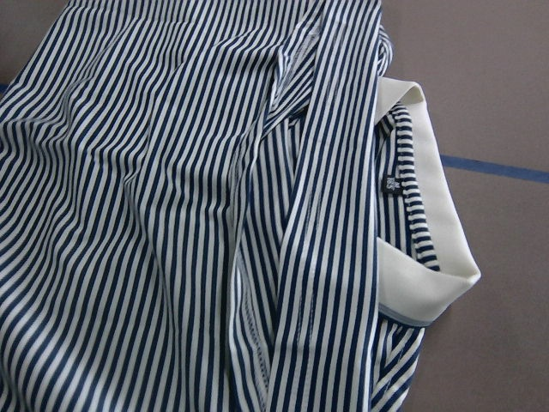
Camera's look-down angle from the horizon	61 degrees
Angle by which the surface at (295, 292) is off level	17 degrees
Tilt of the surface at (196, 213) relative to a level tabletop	10 degrees
